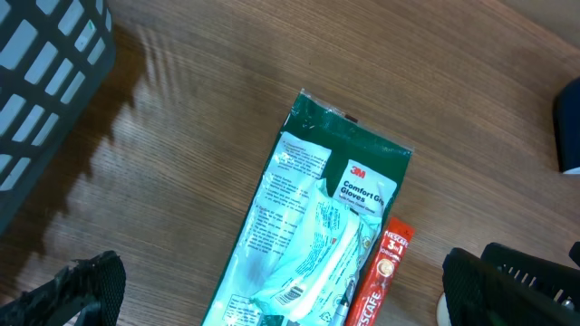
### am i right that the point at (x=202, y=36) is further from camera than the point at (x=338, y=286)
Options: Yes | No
Yes

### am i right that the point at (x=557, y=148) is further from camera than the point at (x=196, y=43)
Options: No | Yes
Yes

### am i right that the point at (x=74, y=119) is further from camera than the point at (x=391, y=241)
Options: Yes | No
No

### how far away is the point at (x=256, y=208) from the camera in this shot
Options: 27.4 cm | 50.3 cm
27.4 cm

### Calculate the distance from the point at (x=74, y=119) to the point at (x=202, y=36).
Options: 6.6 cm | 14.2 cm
14.2 cm

